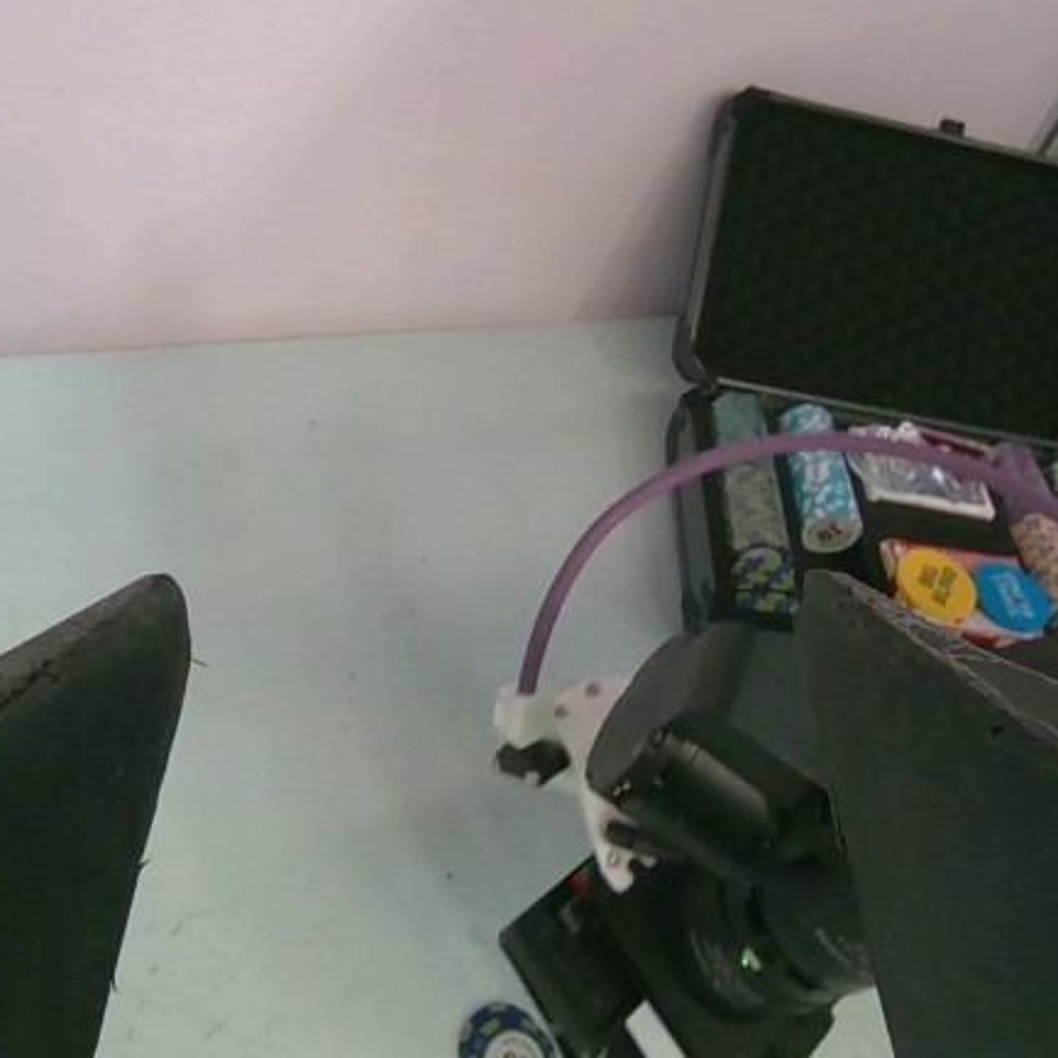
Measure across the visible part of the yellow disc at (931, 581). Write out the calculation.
Real size ~ 5.1 cm
Edge pixels: (900, 561), (974, 610)
Size in the image = sqrt((974 - 900)**2 + (610 - 561)**2) = 89 px
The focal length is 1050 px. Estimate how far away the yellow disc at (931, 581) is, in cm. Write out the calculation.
Distance from the camera = focal length * real size / size in the image = 1050 * 5.1 / 89 = 60.2 cm
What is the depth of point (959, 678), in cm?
10.2
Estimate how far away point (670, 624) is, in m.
0.65
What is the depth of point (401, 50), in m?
0.64
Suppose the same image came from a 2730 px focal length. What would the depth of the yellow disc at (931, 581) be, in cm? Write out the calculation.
Distance from the camera = focal length * real size / size in the image = 2730 * 5.1 / 89 = 156.4 cm
